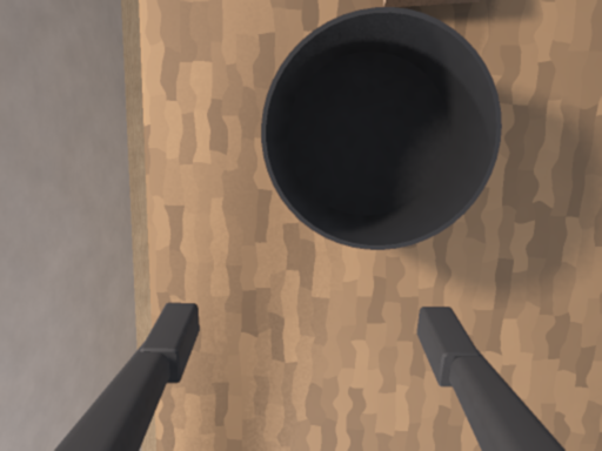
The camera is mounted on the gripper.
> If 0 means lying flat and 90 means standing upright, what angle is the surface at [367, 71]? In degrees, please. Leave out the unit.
0
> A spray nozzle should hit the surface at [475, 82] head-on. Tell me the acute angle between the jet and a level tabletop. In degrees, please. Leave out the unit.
0
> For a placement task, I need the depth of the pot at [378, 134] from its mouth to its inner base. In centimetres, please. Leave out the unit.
9.0
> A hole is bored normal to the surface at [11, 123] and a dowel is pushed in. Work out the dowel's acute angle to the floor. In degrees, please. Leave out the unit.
0
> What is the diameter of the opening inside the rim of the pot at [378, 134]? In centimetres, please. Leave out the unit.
11.7
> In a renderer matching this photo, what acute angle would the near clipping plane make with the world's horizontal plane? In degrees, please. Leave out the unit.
11
